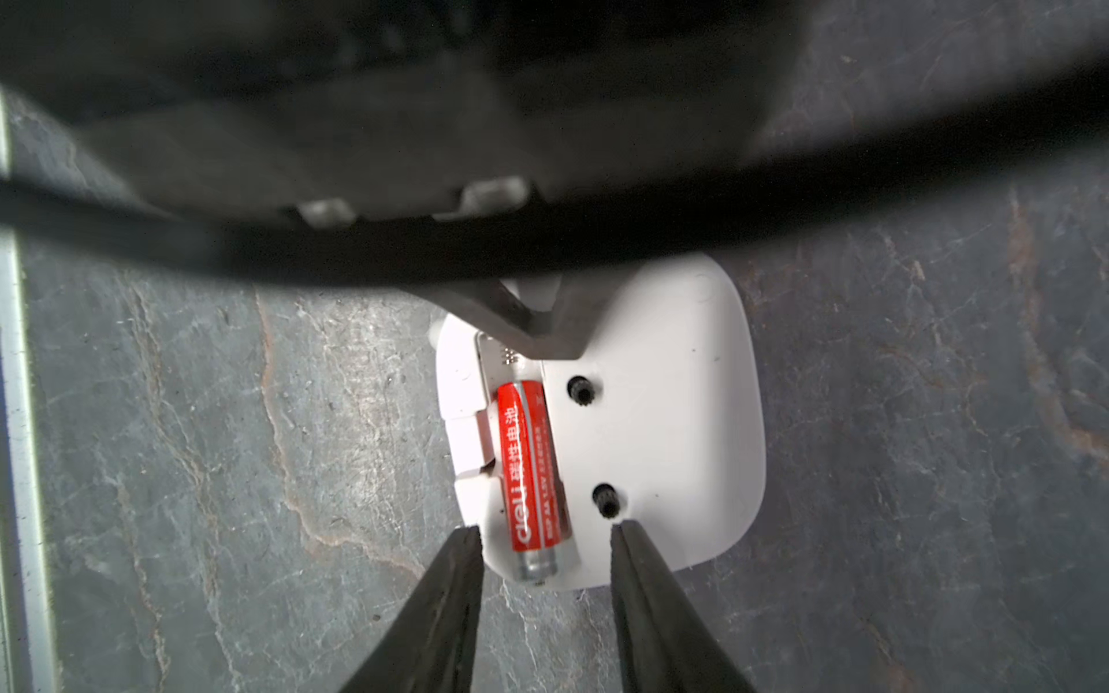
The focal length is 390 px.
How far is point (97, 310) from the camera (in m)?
0.143
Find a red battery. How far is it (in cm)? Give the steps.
Position in the image: (529, 482)
Opposite edges: (502, 484), (555, 478)
Size in pixels = sqrt((555 - 502)^2 + (484 - 478)^2) = 53 px
Physical size: about 1.5 cm
Depth = focal length * physical size / size in pixels = 390 * 1.5 / 53 = 11.0 cm
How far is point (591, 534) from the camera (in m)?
0.114
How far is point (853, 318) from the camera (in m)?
0.146
